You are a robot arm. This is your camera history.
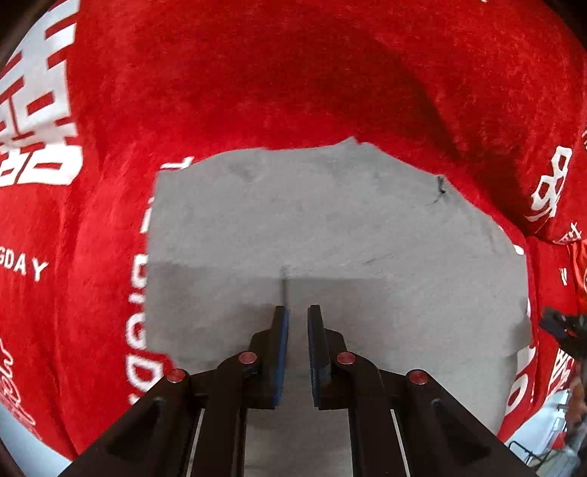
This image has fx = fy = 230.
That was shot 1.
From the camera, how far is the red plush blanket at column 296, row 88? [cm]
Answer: 18.5 centimetres.
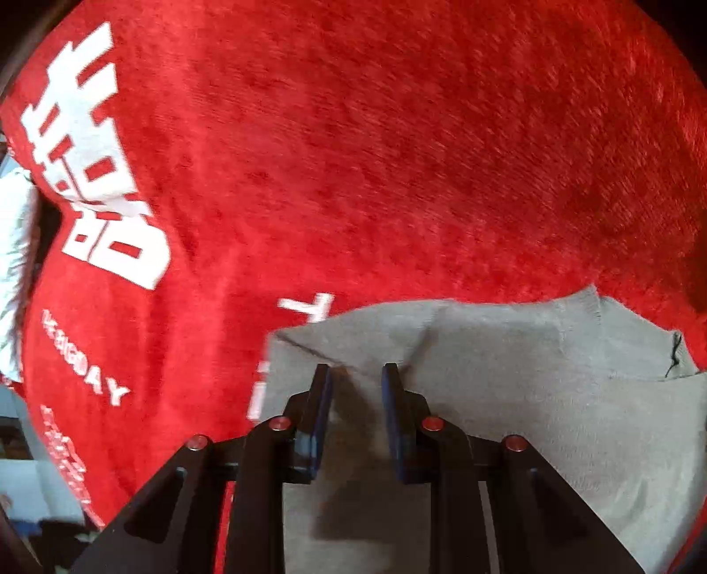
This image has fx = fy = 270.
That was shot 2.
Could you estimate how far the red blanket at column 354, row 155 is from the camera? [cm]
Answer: 10.1 centimetres.
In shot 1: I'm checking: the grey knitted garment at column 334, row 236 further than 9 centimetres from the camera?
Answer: Yes.
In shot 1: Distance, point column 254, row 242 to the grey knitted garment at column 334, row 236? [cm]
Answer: 6.2 centimetres.
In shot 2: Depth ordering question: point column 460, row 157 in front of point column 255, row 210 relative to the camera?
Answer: Yes.
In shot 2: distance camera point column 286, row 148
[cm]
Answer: 10.7 centimetres.
